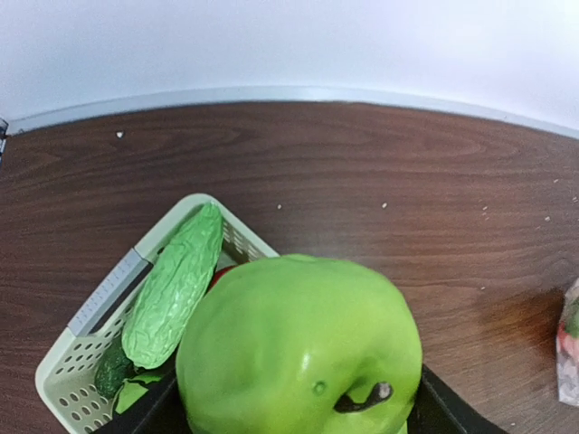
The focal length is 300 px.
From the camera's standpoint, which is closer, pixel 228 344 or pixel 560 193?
pixel 228 344

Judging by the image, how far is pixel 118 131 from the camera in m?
0.30

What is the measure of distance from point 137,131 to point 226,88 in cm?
11.9

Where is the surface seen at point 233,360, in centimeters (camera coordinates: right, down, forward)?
(-1.4, 2.9, 6.0)

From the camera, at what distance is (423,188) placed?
326mm

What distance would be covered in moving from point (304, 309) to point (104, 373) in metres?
0.24

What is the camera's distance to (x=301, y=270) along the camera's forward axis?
0.07 m

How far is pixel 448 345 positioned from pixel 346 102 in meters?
0.30

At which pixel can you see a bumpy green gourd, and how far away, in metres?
(173, 285), 0.185 metres

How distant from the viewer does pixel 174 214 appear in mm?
198

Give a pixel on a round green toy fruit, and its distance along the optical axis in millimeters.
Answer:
(298, 347), 58 millimeters

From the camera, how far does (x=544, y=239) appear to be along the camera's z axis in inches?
13.19

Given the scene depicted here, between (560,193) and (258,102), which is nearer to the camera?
(258,102)

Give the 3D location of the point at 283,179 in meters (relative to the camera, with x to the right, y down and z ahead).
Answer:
(-0.014, -0.047, 0.307)

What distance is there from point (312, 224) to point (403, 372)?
233mm

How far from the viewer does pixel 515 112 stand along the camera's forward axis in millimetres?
401

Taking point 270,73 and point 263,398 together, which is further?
point 270,73

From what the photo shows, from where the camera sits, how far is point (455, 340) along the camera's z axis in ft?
0.93

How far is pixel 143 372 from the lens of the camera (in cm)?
19.3
